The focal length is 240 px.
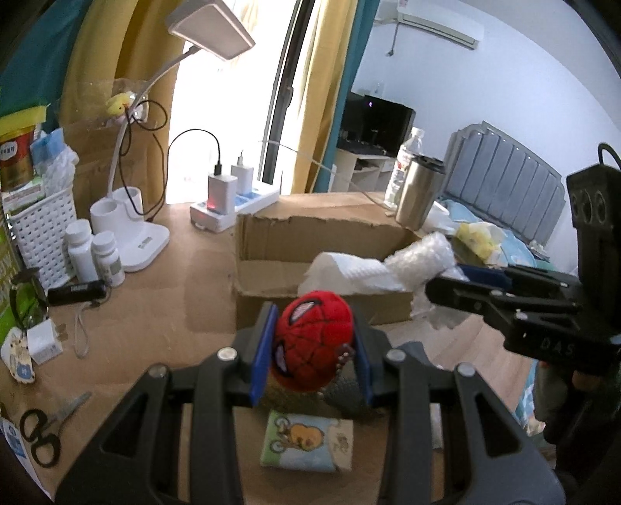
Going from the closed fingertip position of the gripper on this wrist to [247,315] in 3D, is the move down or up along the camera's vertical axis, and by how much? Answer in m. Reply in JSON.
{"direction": "down", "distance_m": 0.021}

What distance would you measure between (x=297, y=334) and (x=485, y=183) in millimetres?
2437

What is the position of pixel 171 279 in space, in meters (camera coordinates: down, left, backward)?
(0.034, 0.166, -0.253)

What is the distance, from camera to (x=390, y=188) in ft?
1.938

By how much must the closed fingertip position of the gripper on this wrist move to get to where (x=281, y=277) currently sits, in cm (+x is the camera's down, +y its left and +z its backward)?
(-0.1, 3.3, -16.4)

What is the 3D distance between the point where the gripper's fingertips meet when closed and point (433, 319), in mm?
87

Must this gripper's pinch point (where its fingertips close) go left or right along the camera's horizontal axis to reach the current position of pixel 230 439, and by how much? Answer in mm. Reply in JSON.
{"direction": "left", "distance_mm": 21}

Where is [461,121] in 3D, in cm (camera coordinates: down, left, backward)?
(-118.6, -140.3, -160.5)

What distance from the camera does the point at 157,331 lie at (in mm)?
192

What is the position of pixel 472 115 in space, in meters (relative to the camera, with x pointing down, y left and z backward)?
(-1.244, -1.503, -1.525)

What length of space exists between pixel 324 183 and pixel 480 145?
1621mm

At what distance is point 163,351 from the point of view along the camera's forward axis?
0.177 meters

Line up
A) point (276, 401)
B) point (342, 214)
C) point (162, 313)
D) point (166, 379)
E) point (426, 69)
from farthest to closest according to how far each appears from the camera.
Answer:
point (426, 69)
point (342, 214)
point (162, 313)
point (276, 401)
point (166, 379)

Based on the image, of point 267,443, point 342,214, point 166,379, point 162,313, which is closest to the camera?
point 166,379

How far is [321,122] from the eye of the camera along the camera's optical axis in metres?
1.005

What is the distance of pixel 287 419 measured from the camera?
0.139 m

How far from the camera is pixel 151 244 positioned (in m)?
0.274

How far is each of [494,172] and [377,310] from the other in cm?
232.5

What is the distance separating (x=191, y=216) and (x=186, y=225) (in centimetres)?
1.9

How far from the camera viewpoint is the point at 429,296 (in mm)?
138

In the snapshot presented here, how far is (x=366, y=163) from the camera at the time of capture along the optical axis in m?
1.545

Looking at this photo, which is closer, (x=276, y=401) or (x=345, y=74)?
(x=276, y=401)

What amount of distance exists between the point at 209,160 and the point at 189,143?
0.769ft

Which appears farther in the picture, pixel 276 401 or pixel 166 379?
pixel 276 401

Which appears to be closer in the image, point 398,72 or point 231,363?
point 231,363

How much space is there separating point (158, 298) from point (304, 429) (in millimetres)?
201

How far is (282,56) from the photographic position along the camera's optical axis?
0.938m
